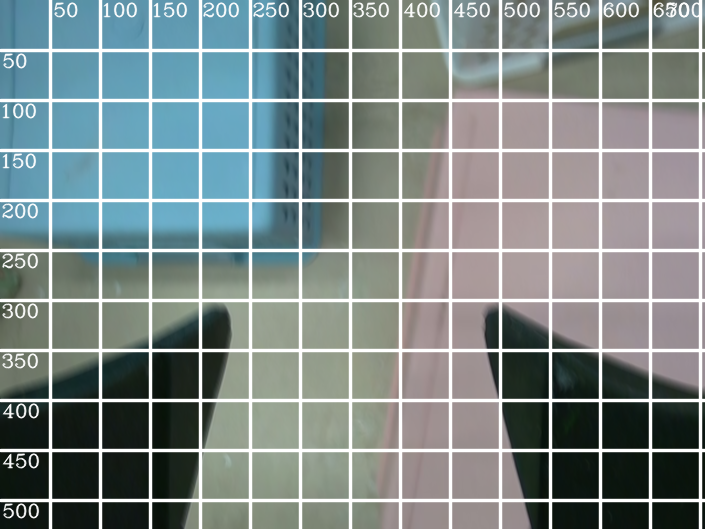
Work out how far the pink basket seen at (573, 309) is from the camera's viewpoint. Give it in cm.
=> approximately 22.6 centimeters
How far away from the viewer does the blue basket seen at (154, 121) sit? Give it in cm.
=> approximately 26.2 centimeters
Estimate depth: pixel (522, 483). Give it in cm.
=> approximately 11.7 centimeters
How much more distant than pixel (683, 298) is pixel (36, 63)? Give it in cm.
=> approximately 5.2 centimeters
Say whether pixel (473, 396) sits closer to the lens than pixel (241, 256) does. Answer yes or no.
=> yes
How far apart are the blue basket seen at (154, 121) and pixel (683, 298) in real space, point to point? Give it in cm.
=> approximately 31.3 centimeters
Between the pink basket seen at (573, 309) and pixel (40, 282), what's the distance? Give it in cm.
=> approximately 40.7 centimeters
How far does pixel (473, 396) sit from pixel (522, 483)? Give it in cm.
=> approximately 11.6 centimeters
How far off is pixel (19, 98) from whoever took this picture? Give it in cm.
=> approximately 27.3 centimeters
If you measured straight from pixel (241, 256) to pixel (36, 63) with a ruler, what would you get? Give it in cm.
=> approximately 17.8 centimeters
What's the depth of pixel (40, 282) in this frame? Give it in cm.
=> approximately 36.2 centimeters
